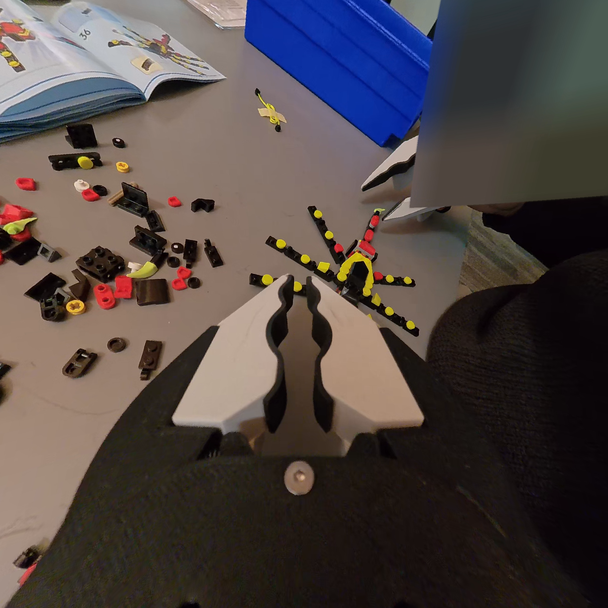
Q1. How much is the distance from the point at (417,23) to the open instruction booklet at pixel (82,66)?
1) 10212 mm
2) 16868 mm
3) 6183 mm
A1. 3

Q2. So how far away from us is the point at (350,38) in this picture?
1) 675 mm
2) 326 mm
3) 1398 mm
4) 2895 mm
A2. 2

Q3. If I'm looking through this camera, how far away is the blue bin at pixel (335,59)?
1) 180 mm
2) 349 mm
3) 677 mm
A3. 2

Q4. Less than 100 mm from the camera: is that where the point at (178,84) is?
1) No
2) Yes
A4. 1

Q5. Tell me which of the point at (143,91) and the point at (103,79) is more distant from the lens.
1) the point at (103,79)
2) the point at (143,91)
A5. 2

